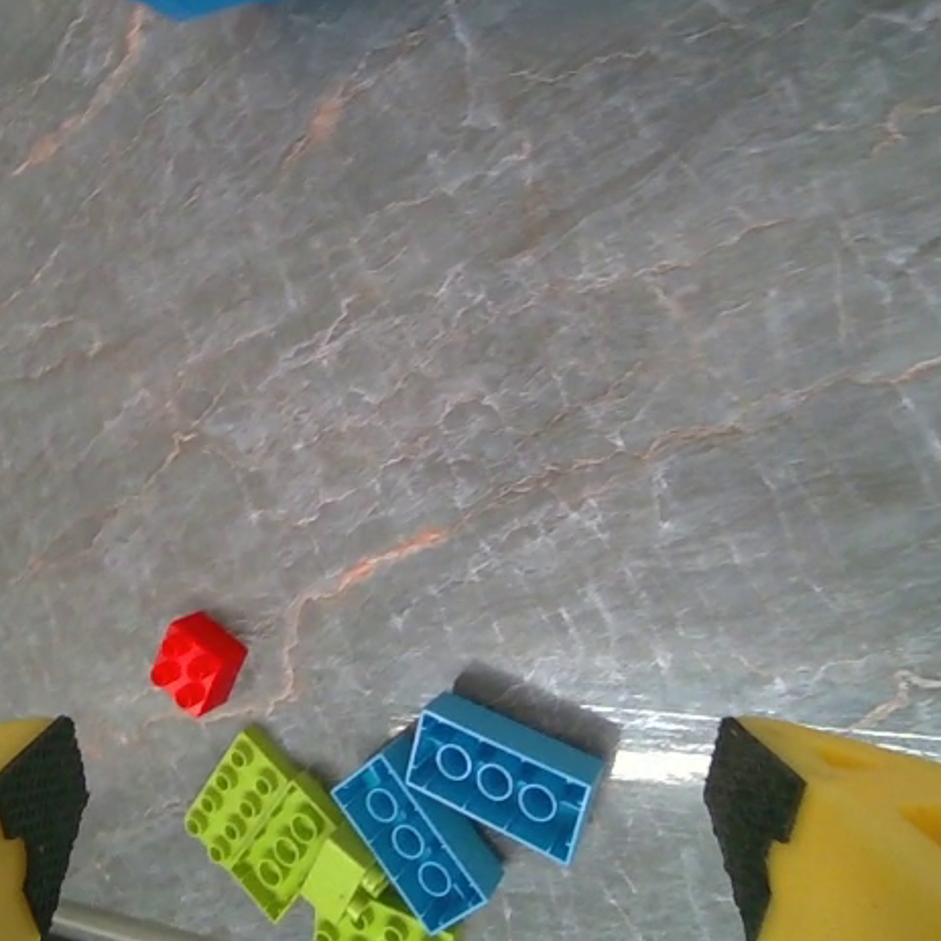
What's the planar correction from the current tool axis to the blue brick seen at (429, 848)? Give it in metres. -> To center the blue brick seen at (429, 848) on the tool axis, the gripper moves 0.014 m to the right and 0.191 m down.
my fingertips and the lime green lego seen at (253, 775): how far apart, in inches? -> It measures 11.1 in.
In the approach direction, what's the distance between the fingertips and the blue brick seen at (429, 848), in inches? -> The blue brick seen at (429, 848) is 5.3 in ahead.
